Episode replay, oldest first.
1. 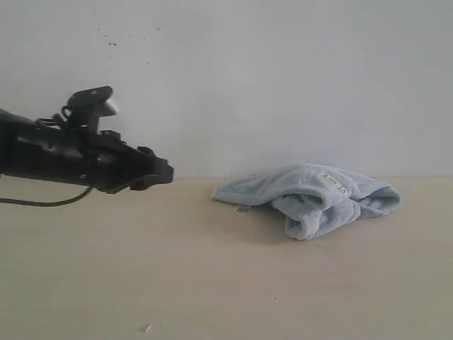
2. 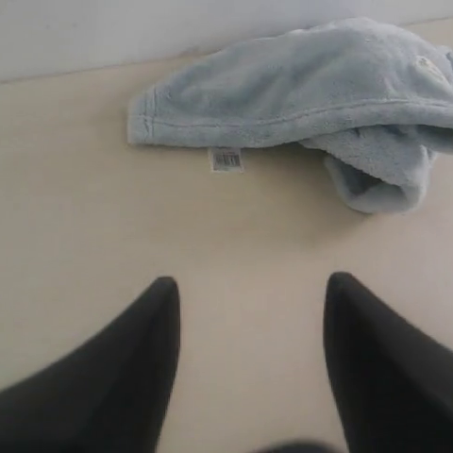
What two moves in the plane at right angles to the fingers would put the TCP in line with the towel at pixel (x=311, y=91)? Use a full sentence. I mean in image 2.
The lateral and vertical move bringing the gripper in line with the towel at pixel (x=311, y=91) is 4.6 centimeters to the right and 2.7 centimeters up.
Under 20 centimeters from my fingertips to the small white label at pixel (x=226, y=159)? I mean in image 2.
Nope
